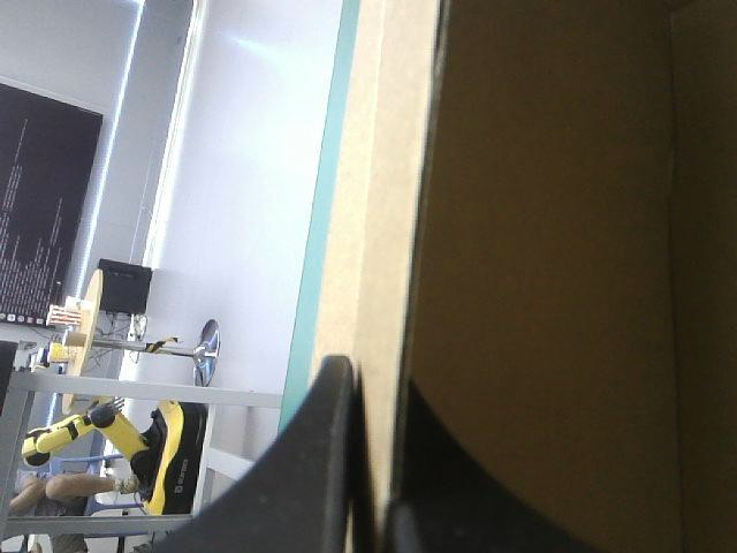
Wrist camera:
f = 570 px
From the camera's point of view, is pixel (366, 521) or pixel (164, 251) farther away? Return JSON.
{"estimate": "pixel (164, 251)"}
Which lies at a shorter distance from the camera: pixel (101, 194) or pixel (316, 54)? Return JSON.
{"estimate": "pixel (316, 54)"}
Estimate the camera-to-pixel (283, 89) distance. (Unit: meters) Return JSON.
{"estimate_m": 2.55}
